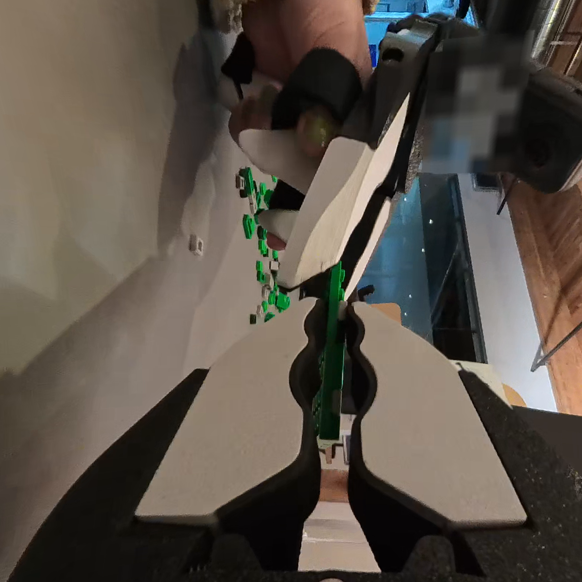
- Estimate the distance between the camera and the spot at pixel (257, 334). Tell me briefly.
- Depth: 10.8 cm.
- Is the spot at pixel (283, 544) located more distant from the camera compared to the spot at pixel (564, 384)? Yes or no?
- no
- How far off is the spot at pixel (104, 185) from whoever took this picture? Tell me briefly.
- The depth is 13.3 cm.
